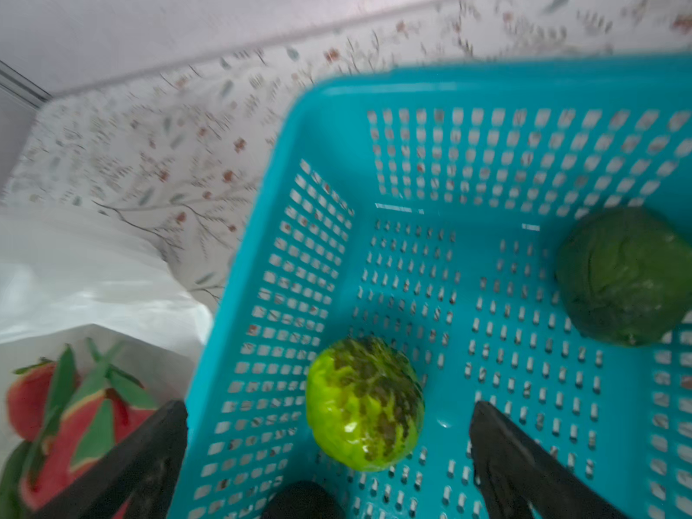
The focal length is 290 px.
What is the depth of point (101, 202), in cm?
41.5
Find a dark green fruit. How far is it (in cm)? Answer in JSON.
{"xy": [628, 265], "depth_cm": 15.3}
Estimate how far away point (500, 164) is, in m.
0.188
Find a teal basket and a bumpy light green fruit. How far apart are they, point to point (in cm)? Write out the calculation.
Teal basket: at (434, 177), depth ≈ 21.7 cm
Bumpy light green fruit: at (365, 404), depth ≈ 15.6 cm
Difference across the image ≈ 14.2 cm
Depth difference = 21.7 - 15.6 = 6.1 cm
Distance = √(difference across the image² + depth difference²) = √(14.2² + 6.1²) = 15.5 cm
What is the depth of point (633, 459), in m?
0.170
